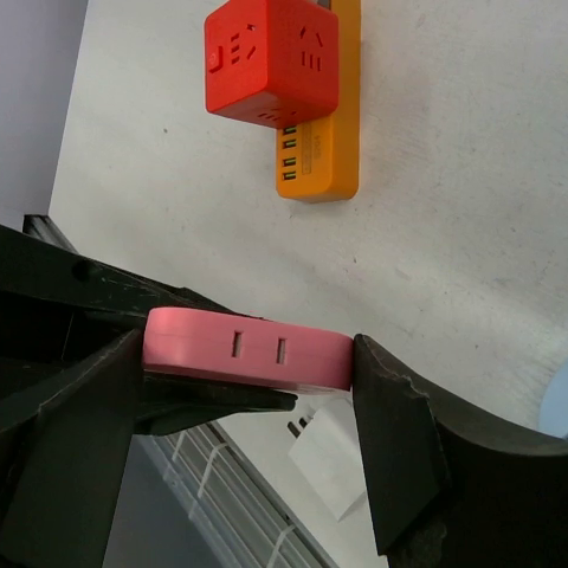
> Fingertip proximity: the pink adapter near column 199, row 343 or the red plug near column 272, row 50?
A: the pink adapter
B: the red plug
A
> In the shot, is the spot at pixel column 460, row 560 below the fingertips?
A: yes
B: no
A
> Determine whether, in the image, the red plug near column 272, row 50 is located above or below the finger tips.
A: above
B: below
A
